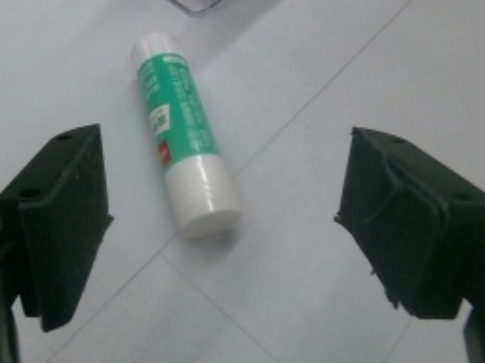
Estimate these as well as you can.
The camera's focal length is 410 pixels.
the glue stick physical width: 2.3 centimetres
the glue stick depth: 15.5 centimetres
